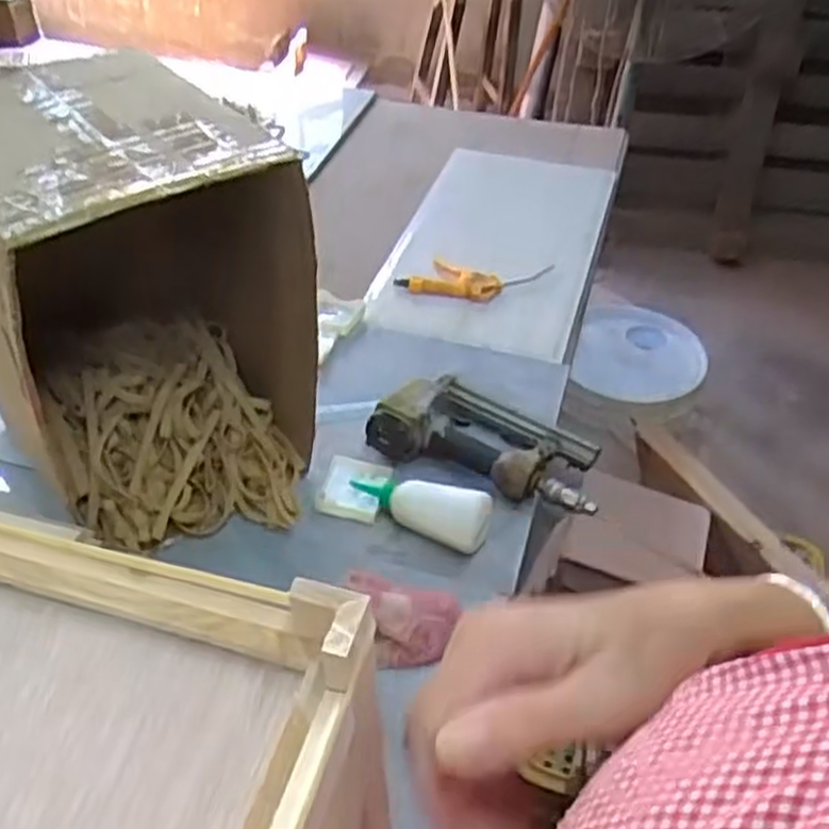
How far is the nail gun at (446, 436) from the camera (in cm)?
99.4
